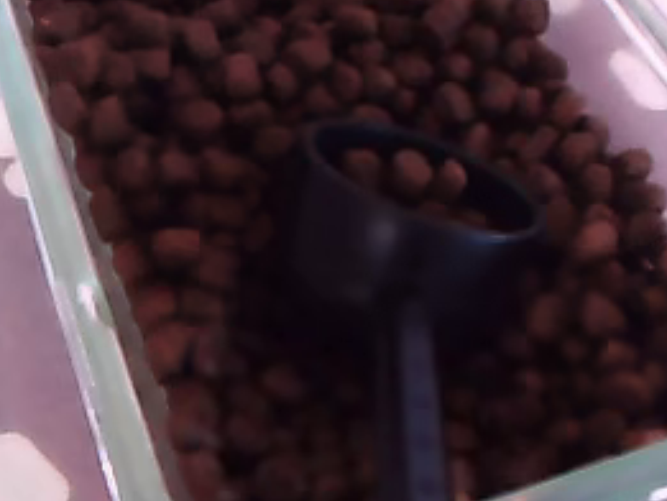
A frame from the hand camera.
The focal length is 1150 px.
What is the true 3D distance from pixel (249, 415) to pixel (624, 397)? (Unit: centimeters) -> 6.2 centimeters.
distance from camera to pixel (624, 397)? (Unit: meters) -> 0.187 meters.
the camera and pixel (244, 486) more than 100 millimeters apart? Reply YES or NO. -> YES.
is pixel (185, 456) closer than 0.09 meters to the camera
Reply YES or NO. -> NO.
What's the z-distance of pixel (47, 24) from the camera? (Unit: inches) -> 9.1 inches.
